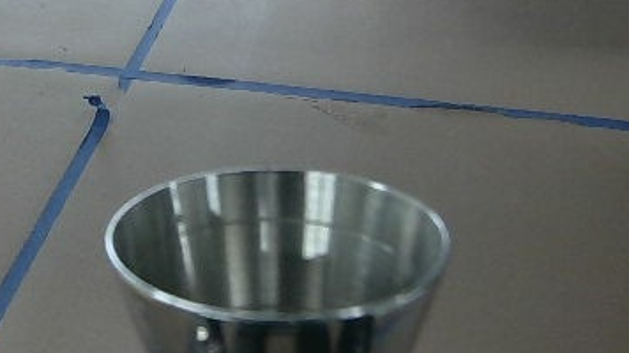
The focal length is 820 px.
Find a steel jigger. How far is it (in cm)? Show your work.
Location: (232, 329)
Endpoints: (138, 332), (416, 332)
Apparent span = 416 - 138 = 278 px
True span: about 7.1 cm
Distance from the camera = focal length * true span / apparent span = 820 * 7.1 / 278 = 20.9 cm
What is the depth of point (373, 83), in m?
0.558
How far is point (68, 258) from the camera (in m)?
0.442
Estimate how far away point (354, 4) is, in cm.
64.5
